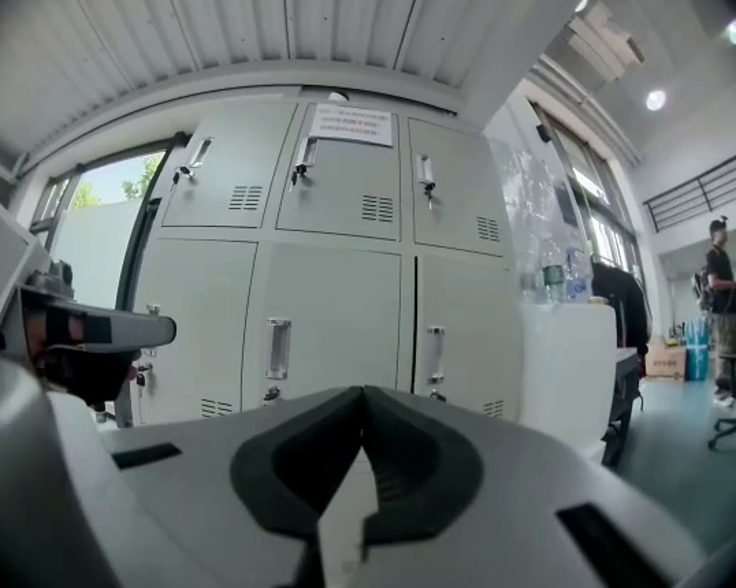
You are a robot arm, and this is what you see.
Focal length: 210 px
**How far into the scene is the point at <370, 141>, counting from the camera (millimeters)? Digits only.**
459

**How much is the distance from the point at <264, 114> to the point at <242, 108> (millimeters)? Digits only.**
84

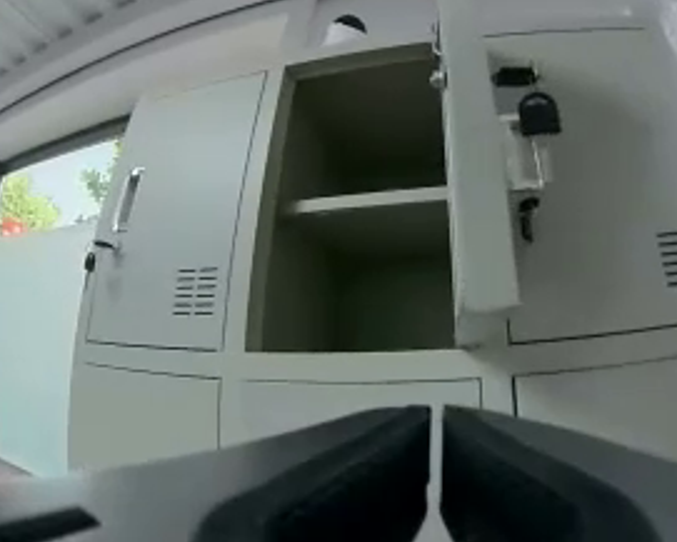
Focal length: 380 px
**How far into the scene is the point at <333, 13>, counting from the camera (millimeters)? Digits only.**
1219

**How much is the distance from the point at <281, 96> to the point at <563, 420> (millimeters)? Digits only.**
556

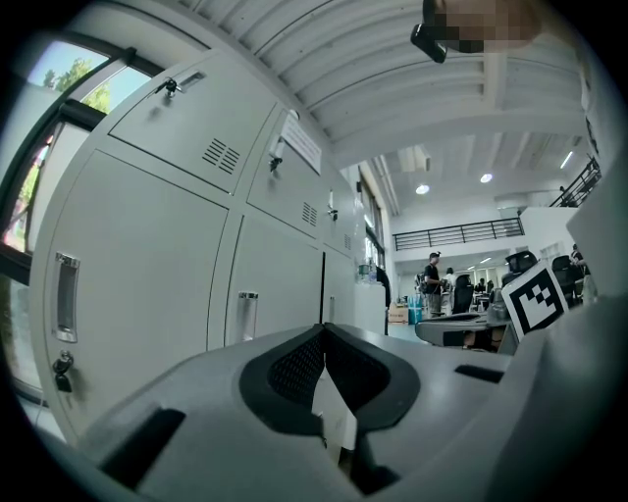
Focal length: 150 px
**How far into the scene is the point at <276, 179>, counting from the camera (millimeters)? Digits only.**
357

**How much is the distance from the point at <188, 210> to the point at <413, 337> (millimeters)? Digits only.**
3505

